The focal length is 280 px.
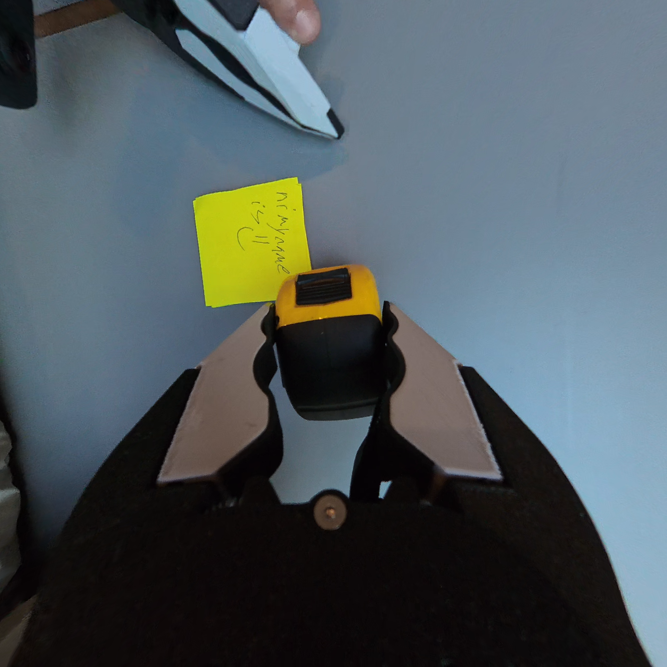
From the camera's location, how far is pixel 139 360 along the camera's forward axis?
21.3 centimetres

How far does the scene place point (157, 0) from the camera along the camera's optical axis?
0.456 ft

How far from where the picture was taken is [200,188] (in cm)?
19.8

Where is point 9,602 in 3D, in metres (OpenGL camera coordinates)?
(-0.272, -0.226, -0.235)

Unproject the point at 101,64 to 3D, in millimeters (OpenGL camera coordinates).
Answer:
(-165, 192, -199)

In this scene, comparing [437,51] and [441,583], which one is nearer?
[441,583]

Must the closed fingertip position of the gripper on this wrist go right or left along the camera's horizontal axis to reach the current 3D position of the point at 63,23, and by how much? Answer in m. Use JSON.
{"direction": "left", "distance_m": 0.193}

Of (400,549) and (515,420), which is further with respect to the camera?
(515,420)

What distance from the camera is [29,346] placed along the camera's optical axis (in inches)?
8.81

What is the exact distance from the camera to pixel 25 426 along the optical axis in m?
0.230

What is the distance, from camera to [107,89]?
0.200 m

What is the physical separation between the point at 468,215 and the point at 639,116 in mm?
106

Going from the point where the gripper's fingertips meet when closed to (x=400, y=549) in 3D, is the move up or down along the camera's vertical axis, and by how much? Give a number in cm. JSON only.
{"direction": "down", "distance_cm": 5.1}

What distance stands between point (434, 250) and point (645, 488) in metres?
0.199

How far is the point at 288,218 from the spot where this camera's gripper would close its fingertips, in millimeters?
79

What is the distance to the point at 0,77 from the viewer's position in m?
0.134

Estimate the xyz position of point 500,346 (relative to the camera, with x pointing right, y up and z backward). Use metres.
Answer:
(0.108, -0.008, -0.181)

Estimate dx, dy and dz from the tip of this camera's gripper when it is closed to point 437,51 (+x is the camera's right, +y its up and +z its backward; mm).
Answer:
(65, 158, -20)

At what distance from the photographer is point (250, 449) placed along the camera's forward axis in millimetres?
67

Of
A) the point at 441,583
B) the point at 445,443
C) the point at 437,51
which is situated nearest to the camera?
the point at 441,583

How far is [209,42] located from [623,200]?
24.7 centimetres

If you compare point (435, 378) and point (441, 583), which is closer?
point (441, 583)

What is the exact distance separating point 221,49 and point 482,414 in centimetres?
20.9

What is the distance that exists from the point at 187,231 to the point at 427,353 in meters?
0.190

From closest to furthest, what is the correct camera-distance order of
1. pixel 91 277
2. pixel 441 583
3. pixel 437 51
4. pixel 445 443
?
1. pixel 441 583
2. pixel 445 443
3. pixel 437 51
4. pixel 91 277

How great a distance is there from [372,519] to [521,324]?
6.88 inches

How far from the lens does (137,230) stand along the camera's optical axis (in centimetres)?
20.5
